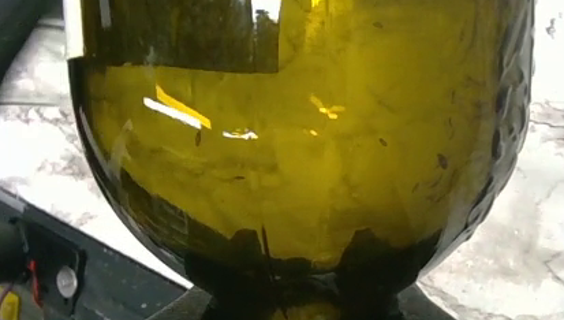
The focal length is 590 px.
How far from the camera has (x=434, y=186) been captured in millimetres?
85

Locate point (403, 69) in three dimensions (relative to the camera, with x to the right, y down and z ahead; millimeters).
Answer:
(16, -12, 78)

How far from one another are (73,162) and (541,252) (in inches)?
17.02

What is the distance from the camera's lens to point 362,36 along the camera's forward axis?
76 mm

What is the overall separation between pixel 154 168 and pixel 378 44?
0.036 metres

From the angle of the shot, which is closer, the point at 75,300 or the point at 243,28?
the point at 243,28

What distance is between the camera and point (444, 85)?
0.081 metres

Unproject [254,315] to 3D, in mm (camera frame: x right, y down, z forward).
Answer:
(-4, 25, 95)

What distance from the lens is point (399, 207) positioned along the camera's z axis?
83mm

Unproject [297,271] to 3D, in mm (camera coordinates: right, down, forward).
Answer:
(2, 16, 87)

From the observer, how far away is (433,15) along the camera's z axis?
3.03 inches

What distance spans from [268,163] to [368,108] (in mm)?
15

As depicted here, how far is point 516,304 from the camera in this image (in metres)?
0.330

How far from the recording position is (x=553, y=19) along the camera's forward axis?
316 mm

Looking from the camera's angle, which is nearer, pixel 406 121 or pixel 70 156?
pixel 406 121

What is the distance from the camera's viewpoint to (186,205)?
87mm

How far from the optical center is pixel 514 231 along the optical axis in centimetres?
33.0

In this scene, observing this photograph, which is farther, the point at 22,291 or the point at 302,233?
the point at 22,291

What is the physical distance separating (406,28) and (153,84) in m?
0.035

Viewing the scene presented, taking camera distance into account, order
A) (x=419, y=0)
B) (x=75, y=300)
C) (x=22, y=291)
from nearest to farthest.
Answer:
(x=419, y=0)
(x=75, y=300)
(x=22, y=291)

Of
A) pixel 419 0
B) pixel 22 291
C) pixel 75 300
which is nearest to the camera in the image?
pixel 419 0

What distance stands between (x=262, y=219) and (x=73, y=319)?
558 millimetres

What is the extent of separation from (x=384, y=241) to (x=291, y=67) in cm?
2.8
